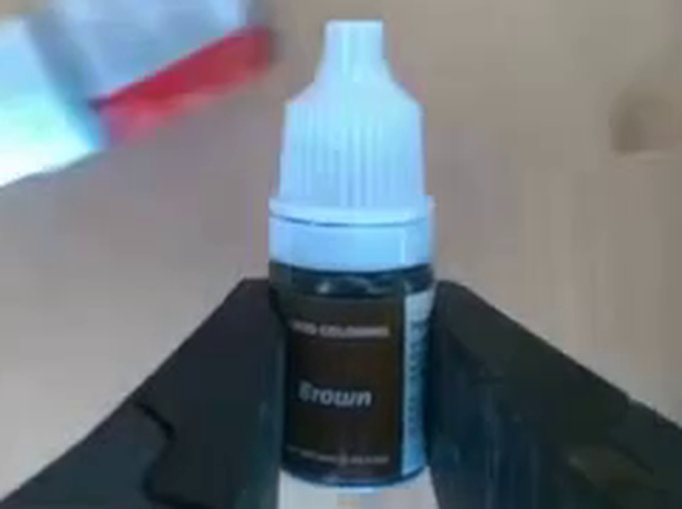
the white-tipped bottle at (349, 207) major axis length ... 5 centimetres.
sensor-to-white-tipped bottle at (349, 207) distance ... 9 centimetres.
